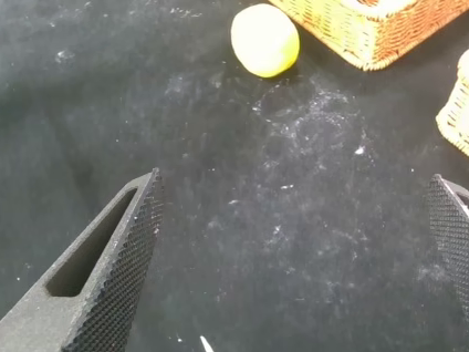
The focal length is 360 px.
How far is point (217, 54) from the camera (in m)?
0.420
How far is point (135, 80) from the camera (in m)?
0.419
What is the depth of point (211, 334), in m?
0.278
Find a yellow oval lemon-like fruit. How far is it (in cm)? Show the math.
Pixel: (263, 31)
Edges: (236, 54), (293, 25)
Span in the image = √((293 − 236)² + (54 − 25)²) = 64 px
True span ≈ 6.4 cm
Distance from the camera = focal length × true span ÷ span in the image = 360 × 6.4 ÷ 64 = 36.0 cm
